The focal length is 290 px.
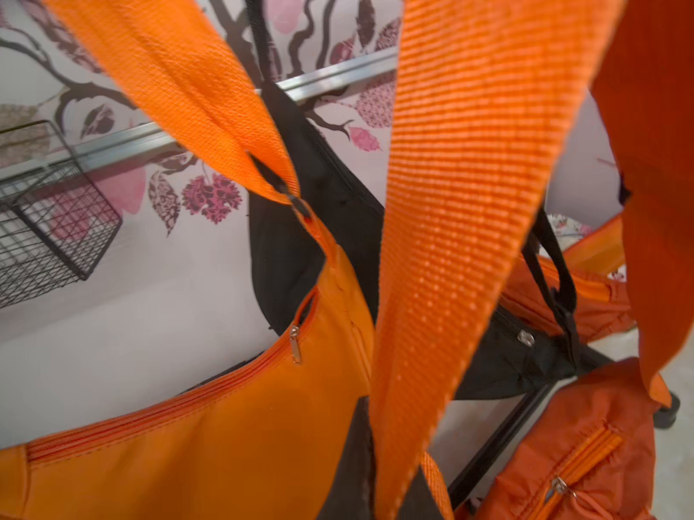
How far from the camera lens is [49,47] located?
0.368m

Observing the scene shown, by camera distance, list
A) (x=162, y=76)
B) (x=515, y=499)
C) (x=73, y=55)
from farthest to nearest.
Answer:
(x=73, y=55) → (x=515, y=499) → (x=162, y=76)

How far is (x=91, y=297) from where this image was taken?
507mm

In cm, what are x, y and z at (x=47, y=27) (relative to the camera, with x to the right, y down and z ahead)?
(-34.4, -25.2, 36.0)

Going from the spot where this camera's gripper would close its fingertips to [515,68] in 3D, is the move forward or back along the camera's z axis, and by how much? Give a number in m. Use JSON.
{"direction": "back", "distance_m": 0.056}

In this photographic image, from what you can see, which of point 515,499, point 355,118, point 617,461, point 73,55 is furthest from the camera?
point 355,118

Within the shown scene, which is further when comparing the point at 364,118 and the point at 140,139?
the point at 364,118

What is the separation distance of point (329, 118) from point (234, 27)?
0.178m

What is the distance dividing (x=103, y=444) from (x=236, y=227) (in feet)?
1.263

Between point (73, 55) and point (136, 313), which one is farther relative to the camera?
point (136, 313)

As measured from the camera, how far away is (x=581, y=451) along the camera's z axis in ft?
0.698

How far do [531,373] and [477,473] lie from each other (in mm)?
215

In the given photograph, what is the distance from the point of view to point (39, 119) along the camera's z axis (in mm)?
394

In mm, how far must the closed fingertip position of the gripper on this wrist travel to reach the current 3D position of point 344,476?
33

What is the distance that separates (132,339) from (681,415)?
0.834 metres

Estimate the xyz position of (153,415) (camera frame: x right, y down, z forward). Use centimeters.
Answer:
(-13.2, 10.0, 21.7)

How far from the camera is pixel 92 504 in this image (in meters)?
0.191

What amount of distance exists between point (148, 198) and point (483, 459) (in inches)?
23.37

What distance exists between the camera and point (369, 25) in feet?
1.539

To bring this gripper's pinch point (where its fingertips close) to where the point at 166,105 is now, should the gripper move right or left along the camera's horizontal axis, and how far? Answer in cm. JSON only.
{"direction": "left", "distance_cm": 8.8}

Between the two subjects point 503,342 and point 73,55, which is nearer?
point 503,342

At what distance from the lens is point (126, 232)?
0.486 m

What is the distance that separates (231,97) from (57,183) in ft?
1.375

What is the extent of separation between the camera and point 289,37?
0.441 m

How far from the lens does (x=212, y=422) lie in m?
0.233

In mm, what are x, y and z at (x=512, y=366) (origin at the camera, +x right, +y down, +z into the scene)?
(134, 80, 225)

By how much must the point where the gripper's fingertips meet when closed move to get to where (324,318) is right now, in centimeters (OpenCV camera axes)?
(-2.6, -0.3, 14.8)
